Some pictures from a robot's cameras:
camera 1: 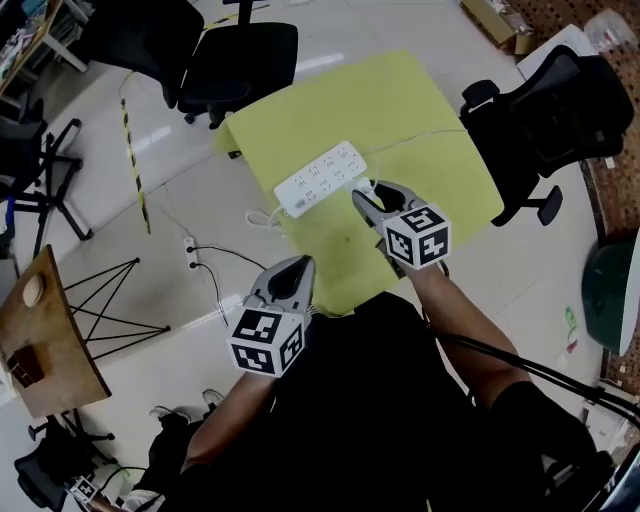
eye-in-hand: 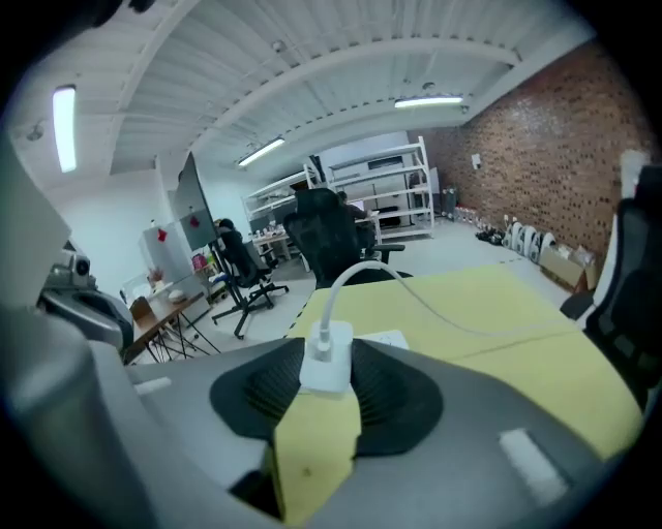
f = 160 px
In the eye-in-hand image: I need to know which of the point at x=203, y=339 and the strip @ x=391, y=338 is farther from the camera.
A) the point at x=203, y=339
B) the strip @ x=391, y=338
A) the point at x=203, y=339
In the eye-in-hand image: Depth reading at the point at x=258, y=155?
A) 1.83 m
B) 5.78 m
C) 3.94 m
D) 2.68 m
D) 2.68 m
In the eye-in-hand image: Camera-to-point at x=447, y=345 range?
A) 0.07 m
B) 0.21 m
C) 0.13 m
B) 0.21 m
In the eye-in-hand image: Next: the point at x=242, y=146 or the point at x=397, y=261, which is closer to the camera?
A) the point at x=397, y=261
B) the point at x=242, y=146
A) the point at x=397, y=261
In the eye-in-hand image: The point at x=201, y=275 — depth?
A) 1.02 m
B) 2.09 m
B) 2.09 m
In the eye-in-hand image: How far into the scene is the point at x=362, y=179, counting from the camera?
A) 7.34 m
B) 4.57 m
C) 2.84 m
C) 2.84 m
